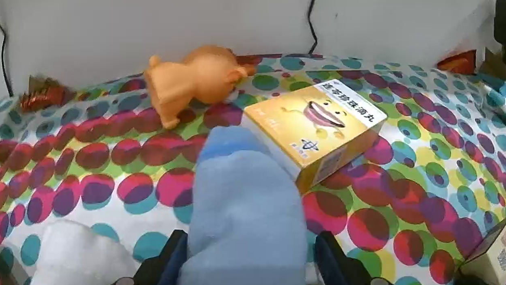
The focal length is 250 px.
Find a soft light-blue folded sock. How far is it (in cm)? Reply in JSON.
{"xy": [244, 244], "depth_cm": 8.6}
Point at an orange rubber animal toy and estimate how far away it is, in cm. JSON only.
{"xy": [195, 82], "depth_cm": 16.4}
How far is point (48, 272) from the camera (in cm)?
6.8
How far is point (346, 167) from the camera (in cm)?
15.9
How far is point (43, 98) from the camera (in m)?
0.202
